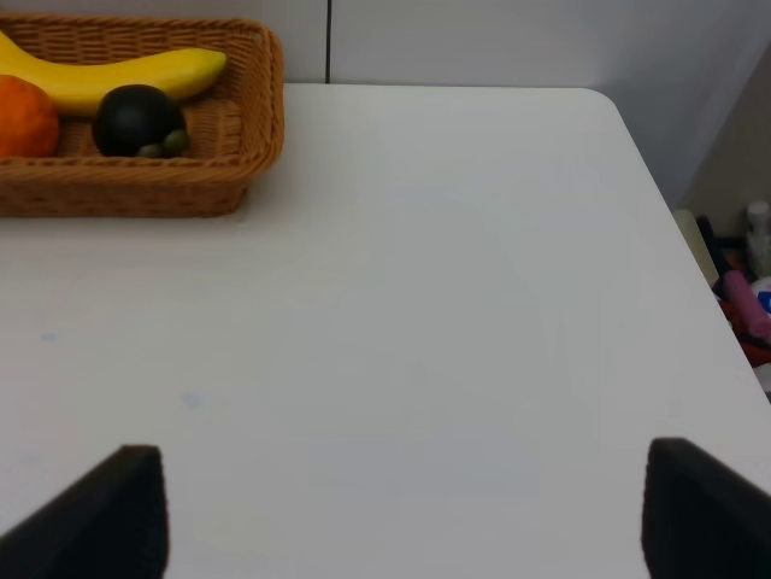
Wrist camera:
Query: What lateral offset do the fingertips have to make up to be aligned with the shallow light orange-tan wicker basket located at (146,186)? Report lengths in millimeters.
Result: left 160 millimeters
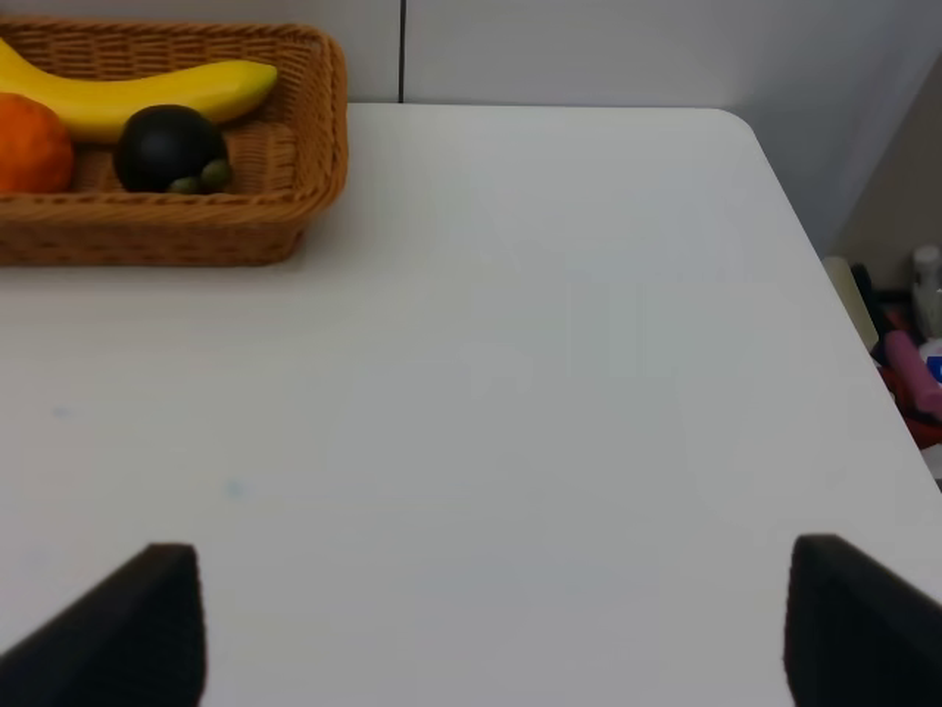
Query: What lateral offset do the fingertips have to make up to be aligned with the light basket located at (177,236)? Report lengths in millimeters.
Result: left 163 millimeters
